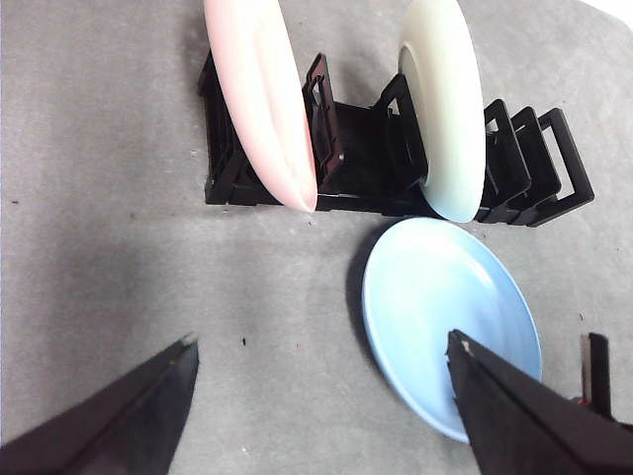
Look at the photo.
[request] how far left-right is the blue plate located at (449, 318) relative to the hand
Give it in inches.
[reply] Roughly 4.6 in to the right for the blue plate located at (449, 318).
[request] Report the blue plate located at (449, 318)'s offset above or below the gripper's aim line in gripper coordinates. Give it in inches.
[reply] The up/down offset of the blue plate located at (449, 318) from the tool axis, in the gripper frame, is 5.9 in down.
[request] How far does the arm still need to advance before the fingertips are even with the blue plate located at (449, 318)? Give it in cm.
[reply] About 26.7 cm along the axis.
